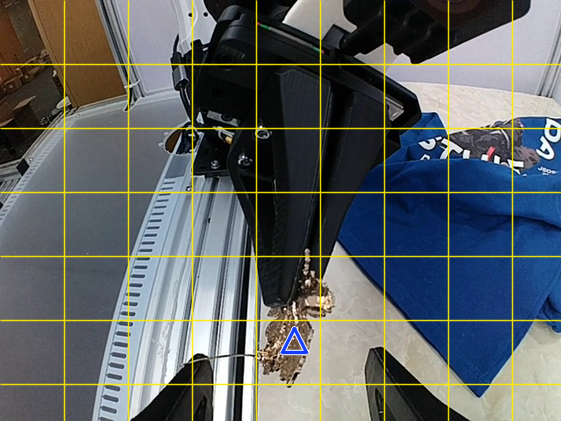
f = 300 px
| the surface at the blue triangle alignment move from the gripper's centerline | Right 0.00 m; up 0.02 m |
